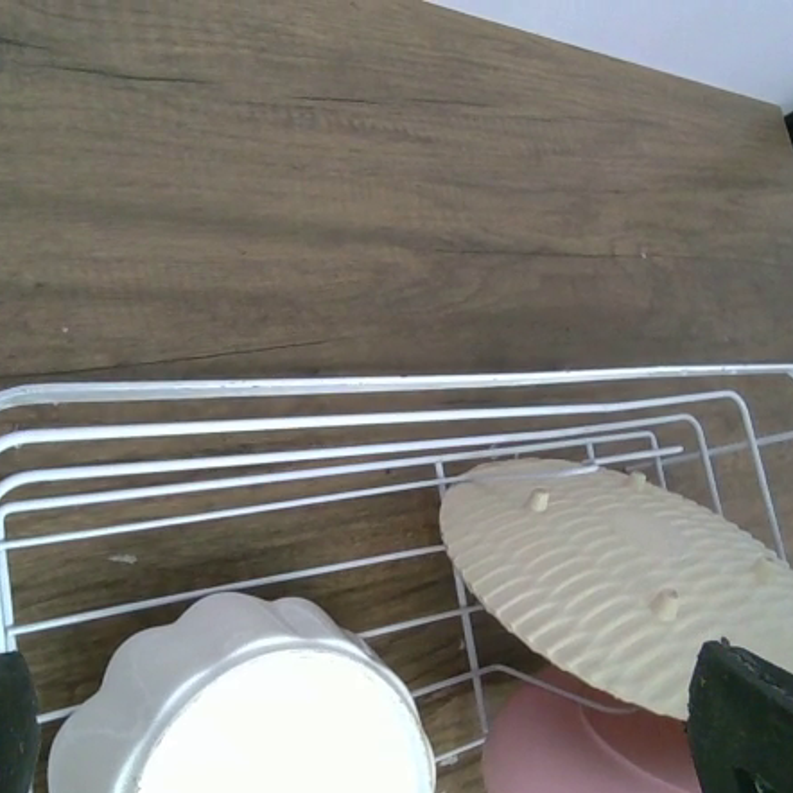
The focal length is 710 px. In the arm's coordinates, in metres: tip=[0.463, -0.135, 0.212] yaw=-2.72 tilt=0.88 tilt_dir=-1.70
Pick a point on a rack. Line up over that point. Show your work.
Rack: at (88, 476)
Where the gripper would land: (76, 660)
Offset right in the image ≈ -0.002 m
Offset up in the image ≈ 0.068 m
Image right, in the arm's axes = (cos(yaw), sin(yaw)) = (cos(-2.72), sin(-2.72)) = (-0.912, -0.409)
Image up, in the arm's axes = (-sin(yaw), cos(yaw)) = (0.409, -0.912)
Move = offset right · image right + offset up · image up = -0.002 · (-0.912, -0.409) + 0.068 · (0.409, -0.912) = (0.030, -0.061) m
Target = tip + move = (0.463, -0.135) + (0.030, -0.061) = (0.493, -0.196) m
Distance to move = √(0.030² + (-0.061)²) = 0.068 m
Lined up to begin with (within 0.02 m)? 0.068 ≥ 0.02, so no
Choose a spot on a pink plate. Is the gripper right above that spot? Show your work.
Pink plate: at (583, 781)
Where the gripper would land: (76, 660)
Offset right in the image ≈ 0.175 m
Offset up in the image ≈ -0.048 m
Image right, in the arm's axes = (cos(yaw), sin(yaw)) = (cos(-2.72), sin(-2.72)) = (-0.912, -0.409)
Image up, in the arm's axes = (-sin(yaw), cos(yaw)) = (0.409, -0.912)
Move = offset right · image right + offset up · image up = 0.175 · (-0.912, -0.409) + (-0.048) · (0.409, -0.912) = (-0.179, -0.028) m
Target = tip + move = (0.463, -0.135) + (-0.179, -0.028) = (0.284, -0.163) m
Distance to move = √((-0.179)² + (-0.028)²) = 0.181 m
Lined up (within 0.02 m)? 0.181 ≥ 0.02, so no
